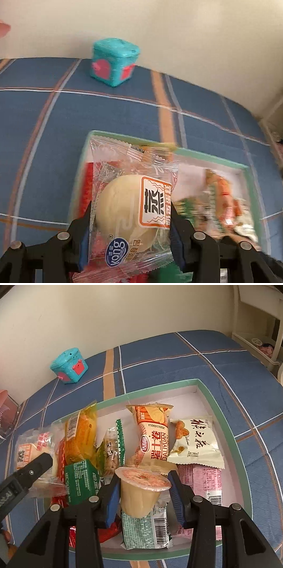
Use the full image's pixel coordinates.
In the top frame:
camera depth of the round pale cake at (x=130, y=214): 8 cm
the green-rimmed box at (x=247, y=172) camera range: 27 cm
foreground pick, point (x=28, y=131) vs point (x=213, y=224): Point (x=213, y=224)
